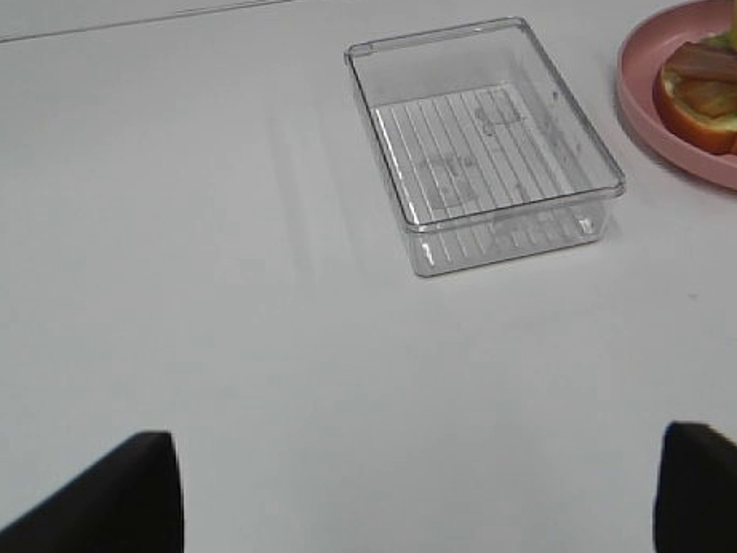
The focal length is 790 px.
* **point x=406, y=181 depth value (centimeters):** 53
